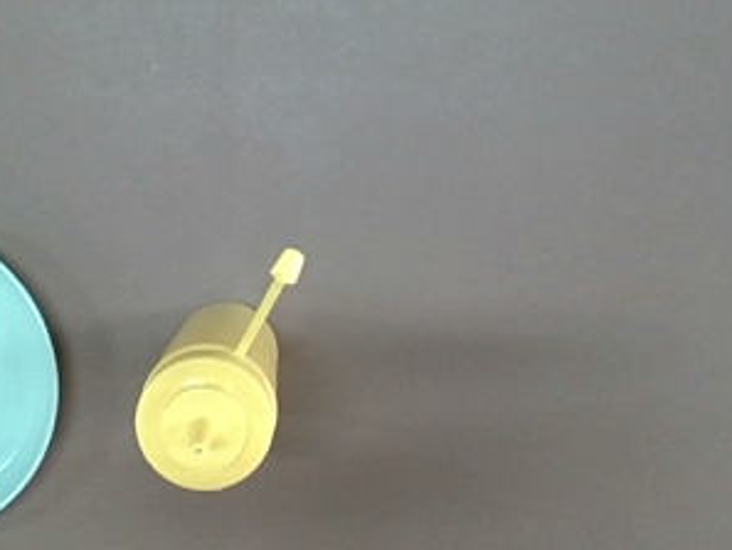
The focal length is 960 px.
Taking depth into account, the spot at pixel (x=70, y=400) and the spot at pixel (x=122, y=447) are 4.3 cm apart.
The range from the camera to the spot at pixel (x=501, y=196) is 57.9 cm.
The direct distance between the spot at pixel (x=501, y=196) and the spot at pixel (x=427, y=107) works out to 6.9 cm.
